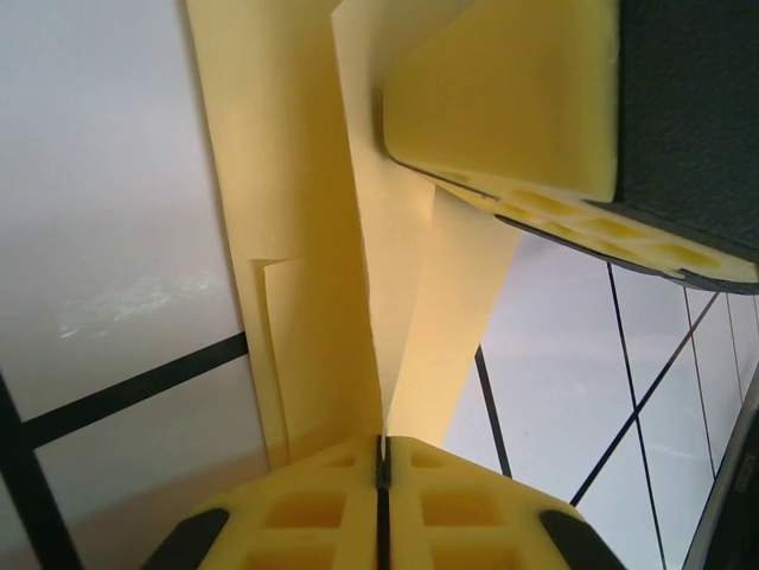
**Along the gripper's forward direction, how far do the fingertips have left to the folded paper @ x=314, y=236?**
18 millimetres

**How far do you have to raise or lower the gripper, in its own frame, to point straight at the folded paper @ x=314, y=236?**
40 millimetres up

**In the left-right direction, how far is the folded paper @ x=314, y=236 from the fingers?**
14 millimetres left

